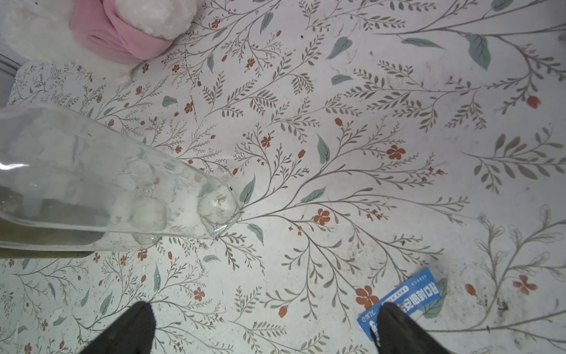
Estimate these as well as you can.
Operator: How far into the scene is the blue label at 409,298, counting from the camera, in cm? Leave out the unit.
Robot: 21.8
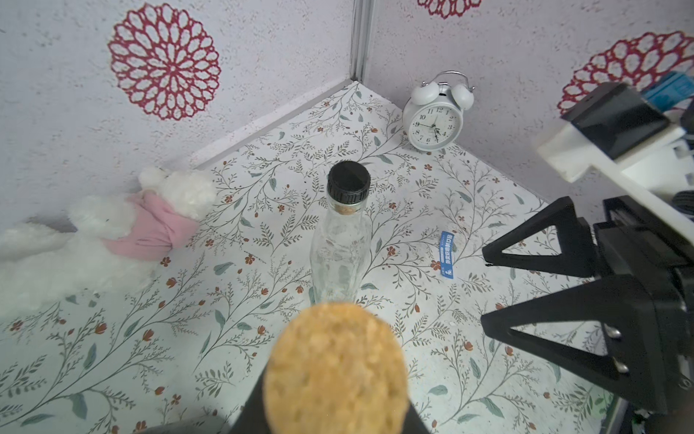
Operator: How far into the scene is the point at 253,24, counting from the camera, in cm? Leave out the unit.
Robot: 45.4
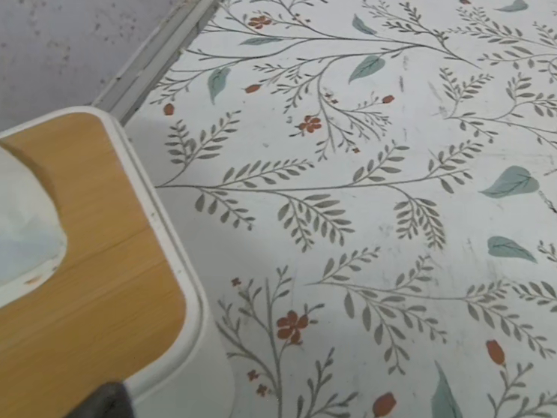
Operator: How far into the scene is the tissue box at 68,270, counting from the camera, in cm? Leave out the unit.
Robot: 17.4
